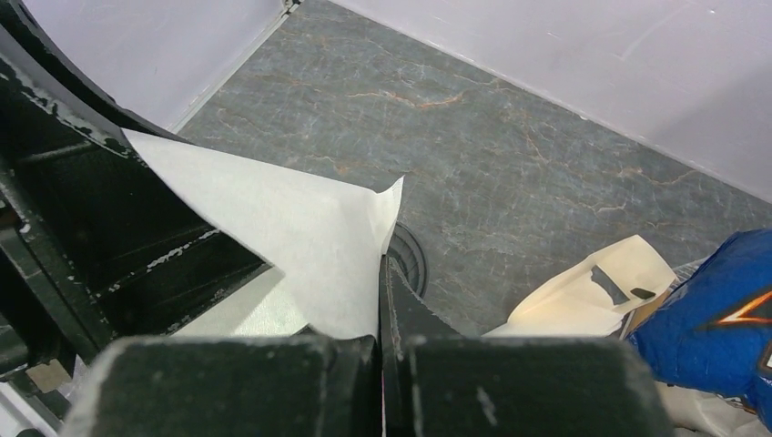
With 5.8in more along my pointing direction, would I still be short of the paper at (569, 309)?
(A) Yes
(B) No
(B)
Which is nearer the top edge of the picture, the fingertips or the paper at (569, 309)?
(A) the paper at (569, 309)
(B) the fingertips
(B)
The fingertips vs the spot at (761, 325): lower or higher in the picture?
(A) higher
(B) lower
(A)
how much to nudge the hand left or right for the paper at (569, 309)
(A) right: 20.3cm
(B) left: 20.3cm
(A)
